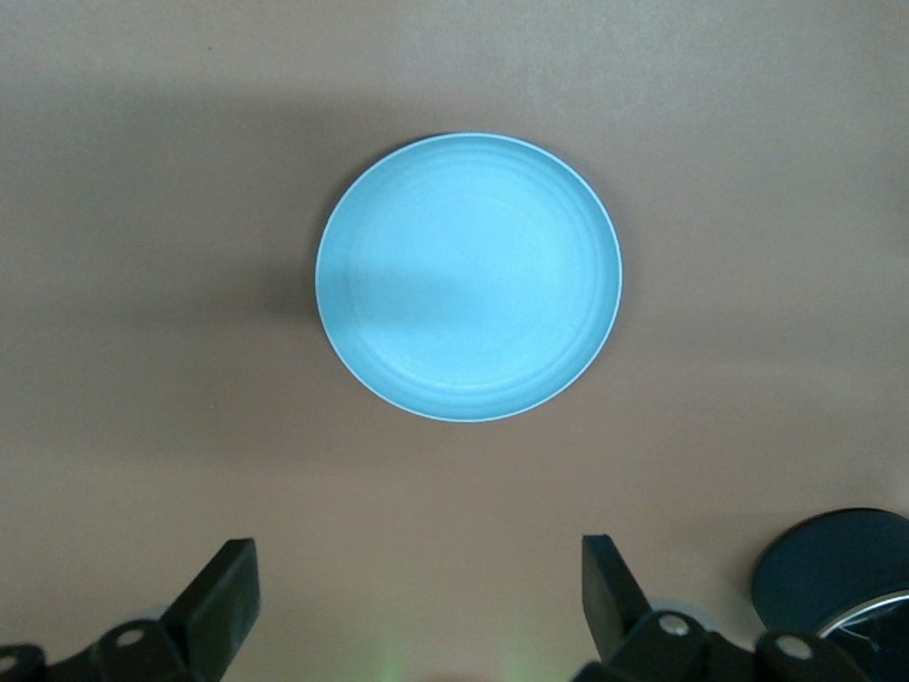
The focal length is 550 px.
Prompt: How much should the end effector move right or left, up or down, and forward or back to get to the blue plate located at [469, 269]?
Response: Head 0.8 inches to the right, 3.3 inches up and 8.6 inches forward.

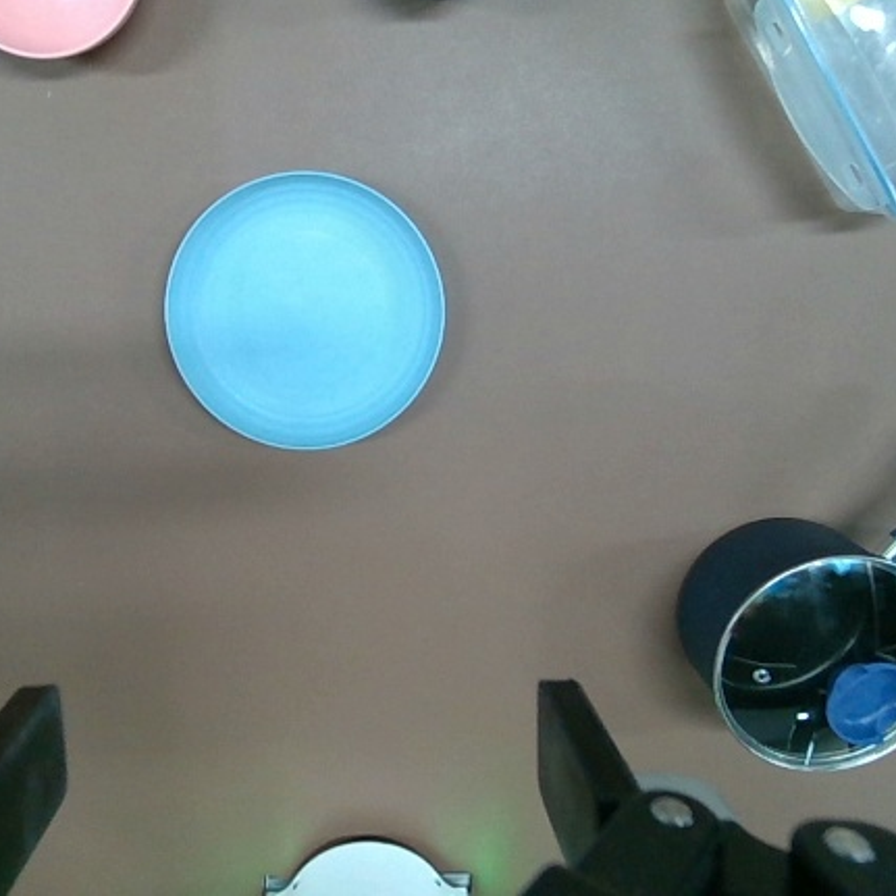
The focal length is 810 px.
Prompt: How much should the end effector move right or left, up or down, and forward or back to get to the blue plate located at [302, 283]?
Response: Head 0.9 inches to the left, 3.7 inches up and 17.2 inches forward.

